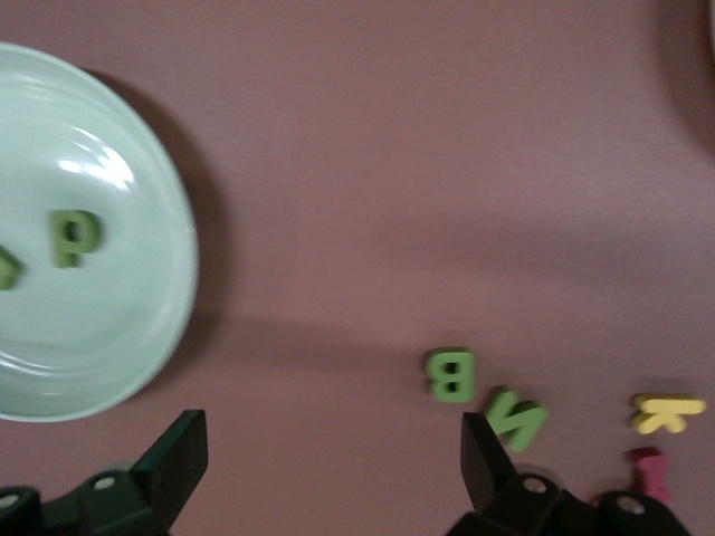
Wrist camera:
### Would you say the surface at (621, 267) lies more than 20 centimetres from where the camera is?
Yes

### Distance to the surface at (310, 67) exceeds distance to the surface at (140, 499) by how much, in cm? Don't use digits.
Thirteen centimetres

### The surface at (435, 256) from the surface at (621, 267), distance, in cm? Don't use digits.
Eleven centimetres

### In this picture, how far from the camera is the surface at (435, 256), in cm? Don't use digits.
Twenty-four centimetres

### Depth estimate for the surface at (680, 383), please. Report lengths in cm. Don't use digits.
Twenty-five centimetres

